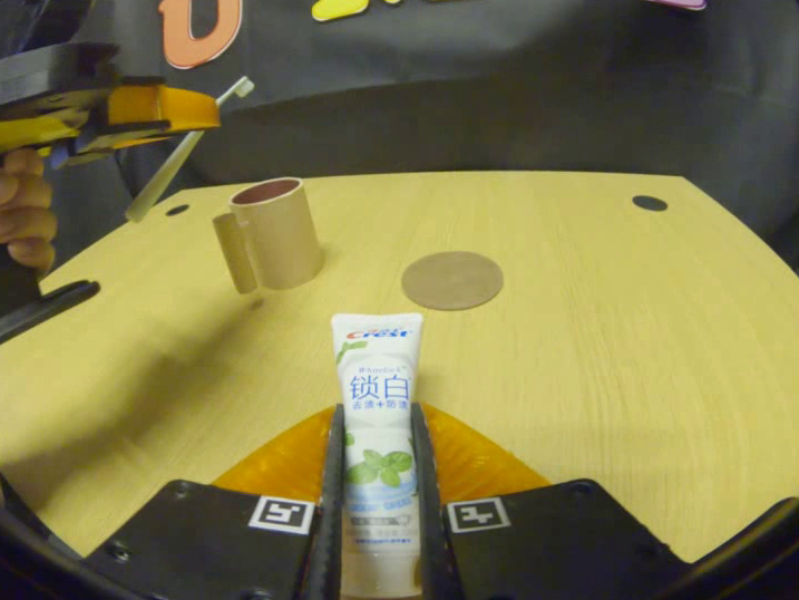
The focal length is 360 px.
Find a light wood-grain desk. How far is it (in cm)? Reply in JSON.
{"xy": [615, 366], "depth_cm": 19.8}
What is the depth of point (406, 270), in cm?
34.8
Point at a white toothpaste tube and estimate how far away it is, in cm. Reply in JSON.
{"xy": [379, 422], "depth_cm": 12.3}
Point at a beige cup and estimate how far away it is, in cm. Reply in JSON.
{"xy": [278, 233], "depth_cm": 31.7}
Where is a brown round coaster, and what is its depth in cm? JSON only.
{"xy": [452, 281], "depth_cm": 32.0}
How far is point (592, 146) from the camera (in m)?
0.493
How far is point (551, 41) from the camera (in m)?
0.413
